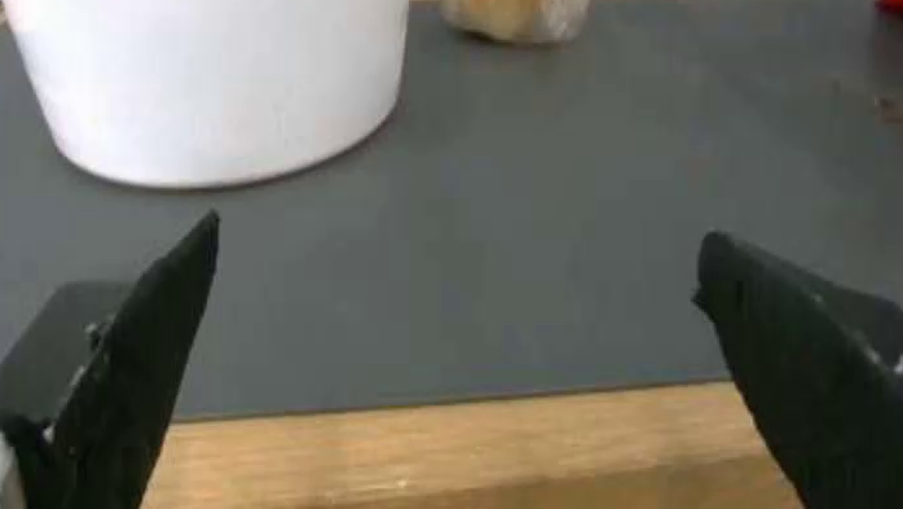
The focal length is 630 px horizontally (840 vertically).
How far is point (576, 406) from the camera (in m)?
0.194
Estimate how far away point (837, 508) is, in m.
0.093
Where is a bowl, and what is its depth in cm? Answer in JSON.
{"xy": [202, 17], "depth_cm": 25.0}
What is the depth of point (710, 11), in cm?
49.5
